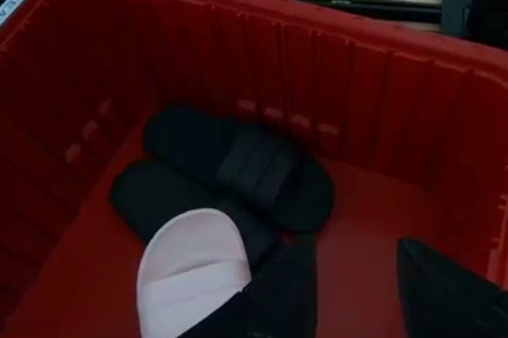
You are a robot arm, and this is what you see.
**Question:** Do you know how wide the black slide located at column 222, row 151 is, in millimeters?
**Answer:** about 81 mm

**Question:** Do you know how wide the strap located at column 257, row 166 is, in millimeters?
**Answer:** about 67 mm

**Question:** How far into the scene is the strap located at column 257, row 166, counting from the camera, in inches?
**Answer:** about 18.0 in

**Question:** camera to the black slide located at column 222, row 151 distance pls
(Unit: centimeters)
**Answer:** about 47.1 cm

